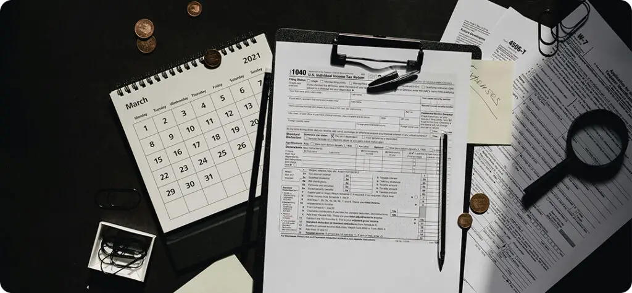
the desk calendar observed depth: 0.848 m
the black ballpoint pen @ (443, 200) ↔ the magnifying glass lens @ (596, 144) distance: 0.179 m
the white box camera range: 0.843 m
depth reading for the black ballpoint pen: 0.831 m
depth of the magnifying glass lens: 0.847 m
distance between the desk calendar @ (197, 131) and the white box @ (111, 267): 0.174 m
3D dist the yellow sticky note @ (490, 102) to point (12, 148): 0.527 m
